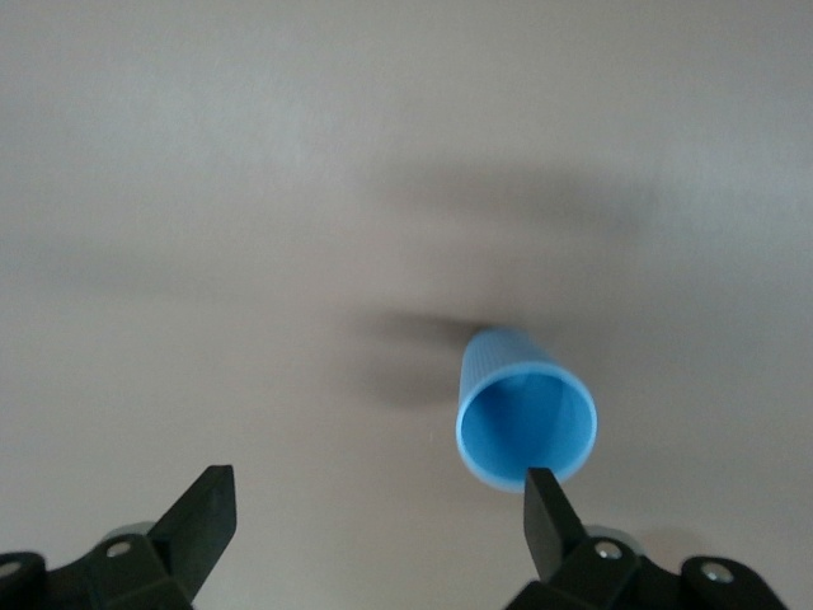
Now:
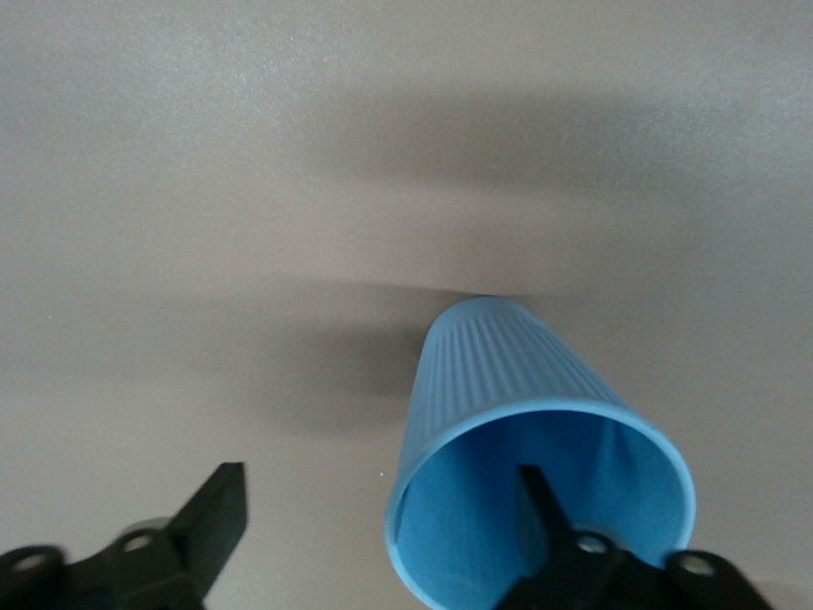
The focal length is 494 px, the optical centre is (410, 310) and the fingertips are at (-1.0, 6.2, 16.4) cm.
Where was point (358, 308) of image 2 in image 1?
[418, 324]
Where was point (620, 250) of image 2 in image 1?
[579, 289]
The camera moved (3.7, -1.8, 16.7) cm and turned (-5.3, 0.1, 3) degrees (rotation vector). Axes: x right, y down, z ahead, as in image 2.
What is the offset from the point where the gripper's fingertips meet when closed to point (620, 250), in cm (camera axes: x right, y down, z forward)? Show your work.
In image 1: (579, 289)
Lens distortion: small
Without the rotation = (579, 289) rotated by (5.3, -0.1, -3) degrees = (577, 234)
Disparity in x = 577 - 620 = -43 px
Pixels from centre = 577 - 410 = 167 px
Depth = (focal length * move right - pixels from centre * move ahead) / disparity = (494 * 3.7 - 167 * 16.7) / (-43) = (1827.8 - 2788.9) / (-43) = -961.1 / (-43) = 22.4 cm
Right of the camera = (x - centre x) * depth / focal length = (620 - 410) * 22.4 / 494 = 9.5 cm
Down from the camera = (y - centre y) * depth / focal length = (250 - 310) * 22.4 / 494 = -2.7 cm
Offset = (right, down, depth) - fingertips = (9.5, -2.7, 22.4) - (-1.0, 6.2, 16.4) = (10.5, -8.9, 6.0) cm
Between the fingers? no
